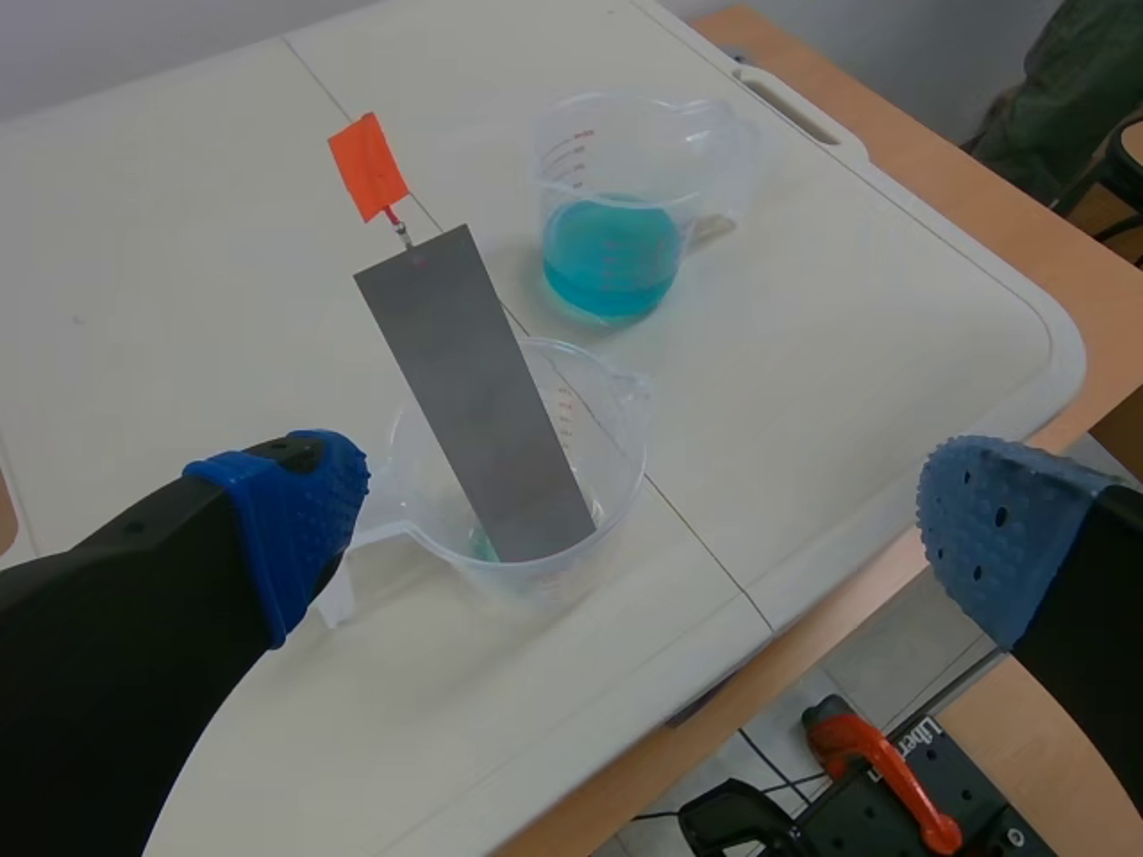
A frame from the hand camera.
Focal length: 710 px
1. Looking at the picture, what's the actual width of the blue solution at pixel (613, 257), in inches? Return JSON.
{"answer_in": 2.9}
